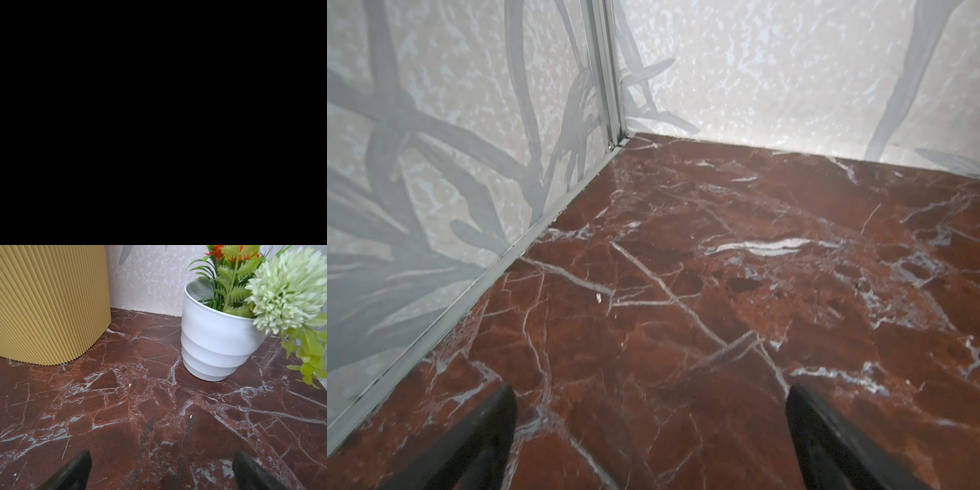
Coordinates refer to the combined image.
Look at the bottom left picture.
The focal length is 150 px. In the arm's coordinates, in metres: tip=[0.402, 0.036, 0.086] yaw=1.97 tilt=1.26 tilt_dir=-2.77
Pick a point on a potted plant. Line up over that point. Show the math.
Potted plant: pixel (216, 338)
Spot straight below the gripper: (152, 484)
Offset right in the image ~ 0.069 m
Offset up in the image ~ 0.121 m
Image right, in the arm's axes = (cos(yaw), sin(yaw)) = (cos(1.97), sin(1.97)) = (-0.389, 0.921)
Image up, in the arm's axes = (-sin(yaw), cos(yaw)) = (-0.921, -0.389)
Move = offset right * image right + offset up * image up = 0.069 * (-0.389, 0.921) + 0.121 * (-0.921, -0.389) = (-0.138, 0.016) m
Target = tip + move = (0.402, 0.036) + (-0.138, 0.016) = (0.264, 0.052) m
Length of the move = sqrt((-0.138)**2 + 0.016**2) = 0.139 m
Lined up already (within 0.02 m)? 0.139 >= 0.02, so no
